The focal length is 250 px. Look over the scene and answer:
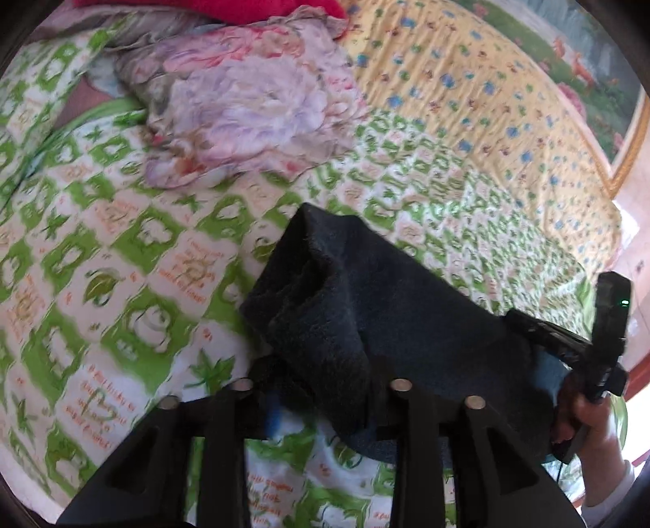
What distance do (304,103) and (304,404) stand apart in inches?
13.21

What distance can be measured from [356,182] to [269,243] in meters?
0.16

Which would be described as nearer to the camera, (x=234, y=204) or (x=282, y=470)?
(x=282, y=470)

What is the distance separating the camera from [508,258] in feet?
1.27

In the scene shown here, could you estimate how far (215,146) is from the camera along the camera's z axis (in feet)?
0.63

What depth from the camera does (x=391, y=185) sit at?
31.9cm

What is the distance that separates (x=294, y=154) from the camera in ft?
0.86

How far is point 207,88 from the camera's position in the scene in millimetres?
179

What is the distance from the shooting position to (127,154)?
6.49 inches

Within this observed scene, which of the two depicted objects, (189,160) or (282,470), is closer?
(282,470)

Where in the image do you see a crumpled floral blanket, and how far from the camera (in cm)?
(252, 98), 20.4 cm

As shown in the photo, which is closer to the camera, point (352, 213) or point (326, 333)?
point (326, 333)

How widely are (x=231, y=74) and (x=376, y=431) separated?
1.005ft

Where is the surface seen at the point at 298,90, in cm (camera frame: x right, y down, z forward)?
(-2.7, -24.1, 26.6)

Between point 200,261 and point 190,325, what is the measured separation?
0.130 ft

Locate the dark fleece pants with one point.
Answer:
(366, 309)

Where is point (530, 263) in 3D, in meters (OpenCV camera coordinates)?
(0.497, -0.022, 0.434)

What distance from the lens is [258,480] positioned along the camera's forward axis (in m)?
0.08

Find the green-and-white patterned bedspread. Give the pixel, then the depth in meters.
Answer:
(122, 252), 0.115 meters

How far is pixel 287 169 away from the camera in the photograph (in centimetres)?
22.8
